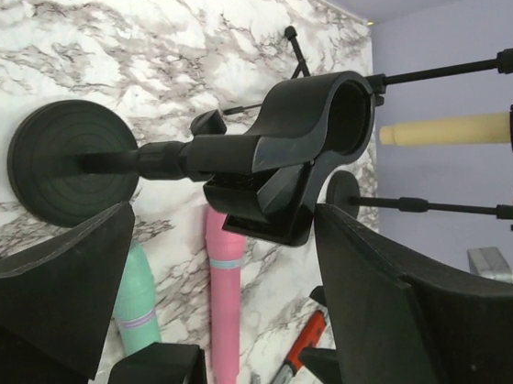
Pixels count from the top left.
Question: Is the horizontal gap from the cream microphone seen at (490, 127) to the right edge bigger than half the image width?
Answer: no

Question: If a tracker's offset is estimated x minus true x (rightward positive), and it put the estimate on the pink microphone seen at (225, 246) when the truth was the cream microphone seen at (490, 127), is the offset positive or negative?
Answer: negative

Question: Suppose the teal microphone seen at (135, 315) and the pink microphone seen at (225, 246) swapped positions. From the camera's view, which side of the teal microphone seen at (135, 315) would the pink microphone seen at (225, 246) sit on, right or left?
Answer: left

